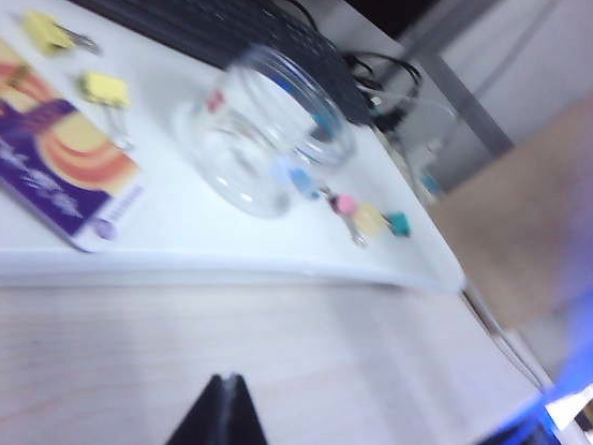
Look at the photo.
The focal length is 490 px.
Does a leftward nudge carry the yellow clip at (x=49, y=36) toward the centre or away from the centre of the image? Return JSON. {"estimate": "away from the centre"}
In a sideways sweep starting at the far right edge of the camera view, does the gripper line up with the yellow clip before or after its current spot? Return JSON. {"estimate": "after"}
